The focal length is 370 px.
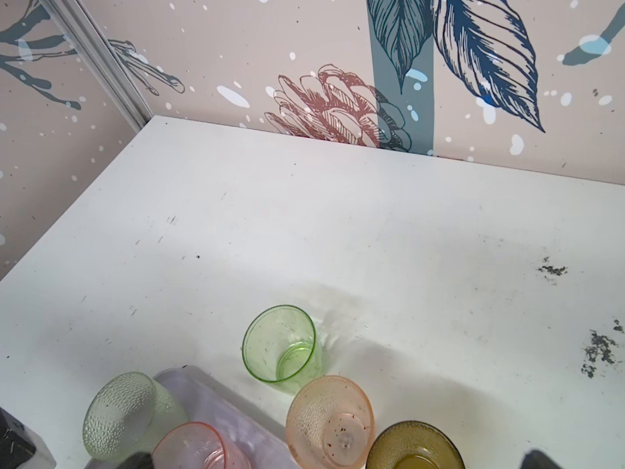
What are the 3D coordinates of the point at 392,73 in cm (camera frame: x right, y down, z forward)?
(11.1, -20.4, 50.9)

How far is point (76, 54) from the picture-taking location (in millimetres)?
738

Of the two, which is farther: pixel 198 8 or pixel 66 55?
pixel 66 55

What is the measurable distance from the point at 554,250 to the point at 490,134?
0.569ft

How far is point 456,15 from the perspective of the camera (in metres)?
0.422

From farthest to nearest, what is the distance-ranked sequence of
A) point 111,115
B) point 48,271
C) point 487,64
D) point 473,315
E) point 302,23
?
1. point 111,115
2. point 48,271
3. point 302,23
4. point 487,64
5. point 473,315

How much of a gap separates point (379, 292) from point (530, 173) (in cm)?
25.7

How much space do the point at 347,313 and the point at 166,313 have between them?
0.816 ft

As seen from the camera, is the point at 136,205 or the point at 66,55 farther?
the point at 66,55

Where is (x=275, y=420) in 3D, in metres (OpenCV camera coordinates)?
(-0.038, 0.186, 0.384)

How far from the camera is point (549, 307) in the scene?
37.1 centimetres

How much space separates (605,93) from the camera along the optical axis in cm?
39.7

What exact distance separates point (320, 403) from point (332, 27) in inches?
17.36

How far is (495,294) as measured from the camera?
39.6cm

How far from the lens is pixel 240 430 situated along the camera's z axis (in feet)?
1.263

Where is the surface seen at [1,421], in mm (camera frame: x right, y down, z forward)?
(-183, 104, 225)

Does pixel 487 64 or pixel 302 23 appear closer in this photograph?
pixel 487 64

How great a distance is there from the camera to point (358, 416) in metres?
0.353

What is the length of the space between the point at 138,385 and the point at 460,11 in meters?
0.512

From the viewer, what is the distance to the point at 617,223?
40.4cm

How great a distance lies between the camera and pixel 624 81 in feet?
1.245

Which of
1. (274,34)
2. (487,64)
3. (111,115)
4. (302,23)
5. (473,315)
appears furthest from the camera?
(111,115)

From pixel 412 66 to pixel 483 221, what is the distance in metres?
0.211
